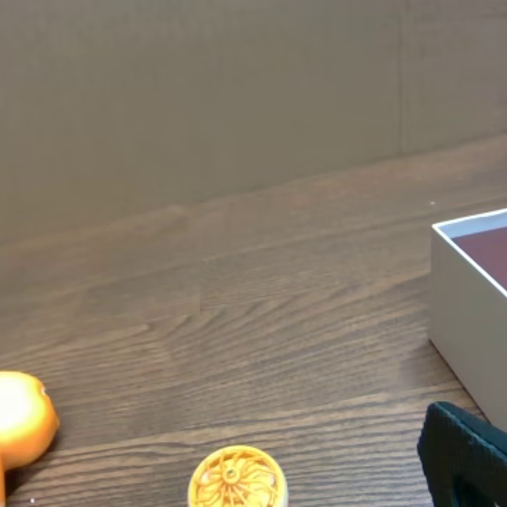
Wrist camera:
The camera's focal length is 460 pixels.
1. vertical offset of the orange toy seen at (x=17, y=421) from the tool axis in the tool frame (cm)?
down by 14.3 cm
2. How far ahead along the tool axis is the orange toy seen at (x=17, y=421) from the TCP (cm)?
13.5 cm
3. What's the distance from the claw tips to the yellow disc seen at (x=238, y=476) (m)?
0.164 m
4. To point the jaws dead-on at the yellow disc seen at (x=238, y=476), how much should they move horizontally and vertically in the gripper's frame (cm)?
right by 1.9 cm, down by 13.5 cm
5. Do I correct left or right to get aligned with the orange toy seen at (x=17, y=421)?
left
